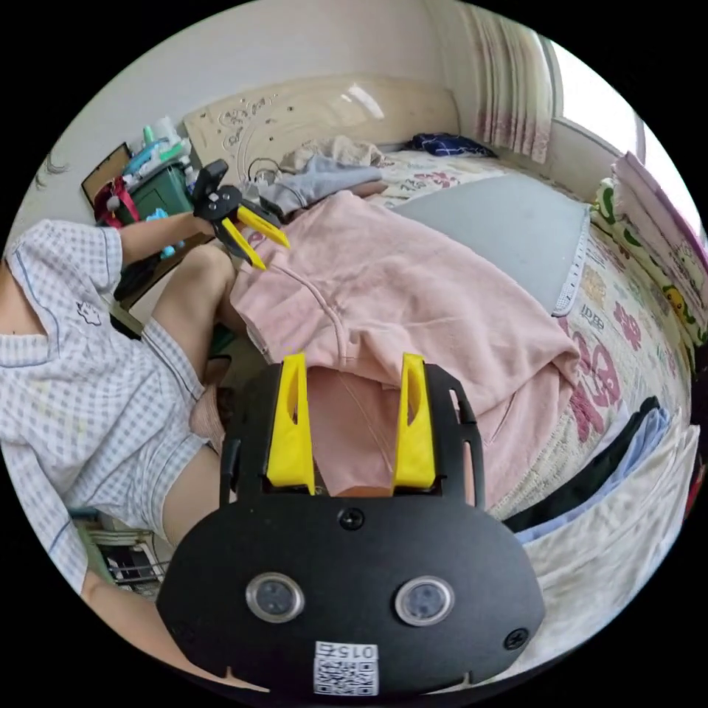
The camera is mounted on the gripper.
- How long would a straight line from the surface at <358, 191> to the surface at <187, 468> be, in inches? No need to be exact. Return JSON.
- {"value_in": 36}
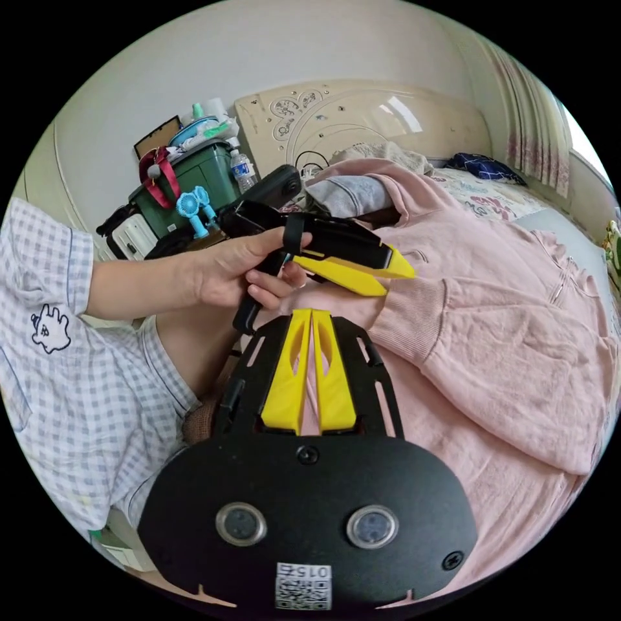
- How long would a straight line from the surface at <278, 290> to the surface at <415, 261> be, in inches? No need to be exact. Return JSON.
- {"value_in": 9}
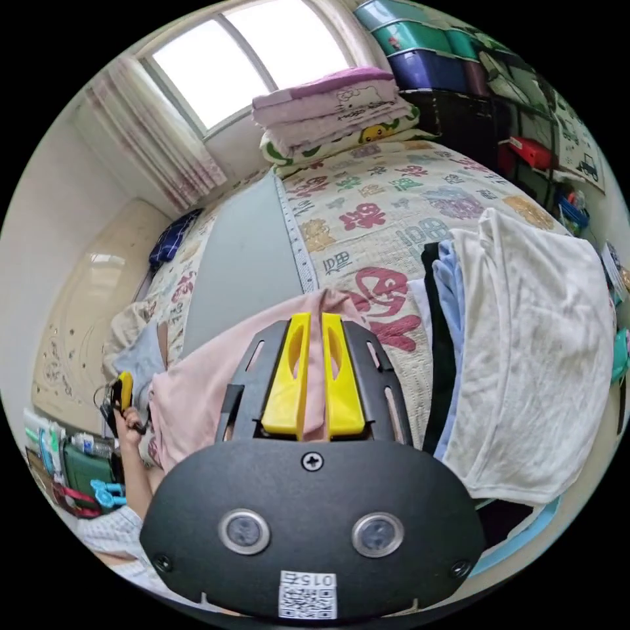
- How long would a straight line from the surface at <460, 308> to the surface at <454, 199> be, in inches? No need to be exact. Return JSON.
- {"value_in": 19}
